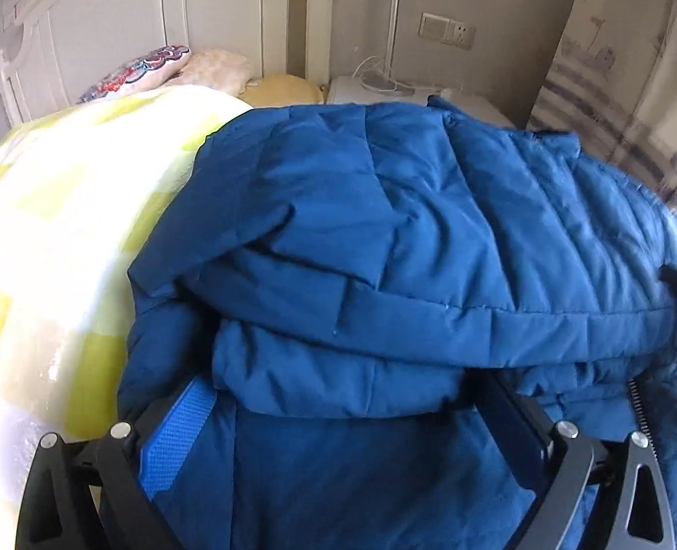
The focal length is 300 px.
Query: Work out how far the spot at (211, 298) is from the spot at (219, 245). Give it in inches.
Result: 0.7 in.
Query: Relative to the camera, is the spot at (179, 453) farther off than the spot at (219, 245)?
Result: No.
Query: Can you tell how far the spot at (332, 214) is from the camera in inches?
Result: 3.8 in.
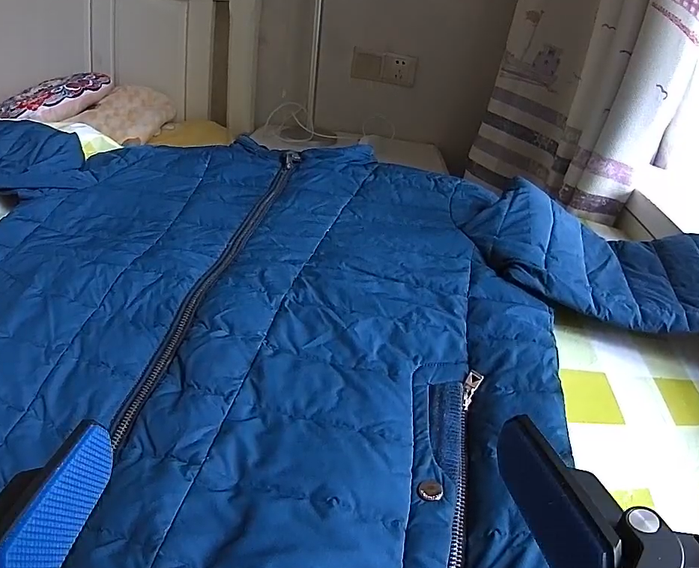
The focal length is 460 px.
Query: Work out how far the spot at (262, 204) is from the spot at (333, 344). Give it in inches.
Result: 8.8 in.
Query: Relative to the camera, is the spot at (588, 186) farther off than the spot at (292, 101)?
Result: No.
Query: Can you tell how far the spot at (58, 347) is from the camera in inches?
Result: 10.1 in.
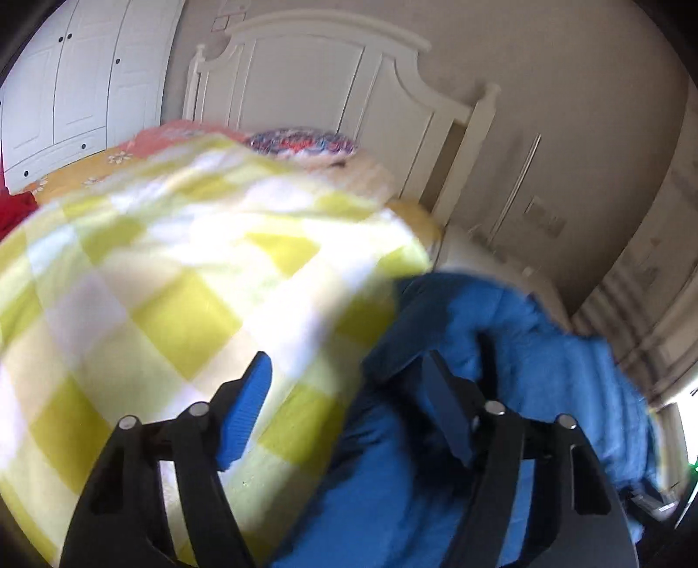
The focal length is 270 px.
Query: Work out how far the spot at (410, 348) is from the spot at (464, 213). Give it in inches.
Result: 35.6 in.
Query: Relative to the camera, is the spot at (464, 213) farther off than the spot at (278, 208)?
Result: Yes.
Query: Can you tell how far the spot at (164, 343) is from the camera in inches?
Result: 4.7 in.
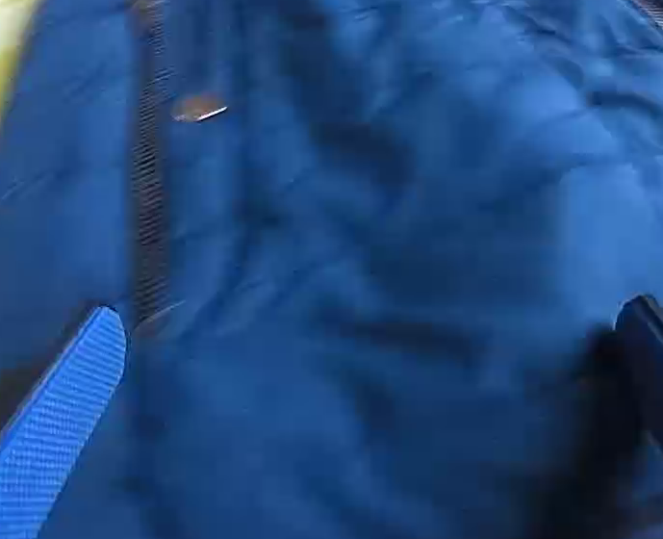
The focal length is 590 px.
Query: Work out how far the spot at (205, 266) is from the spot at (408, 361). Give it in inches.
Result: 2.2 in.
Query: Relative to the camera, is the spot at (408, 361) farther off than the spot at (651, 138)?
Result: No.
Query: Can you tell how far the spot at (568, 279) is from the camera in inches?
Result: 5.1 in.
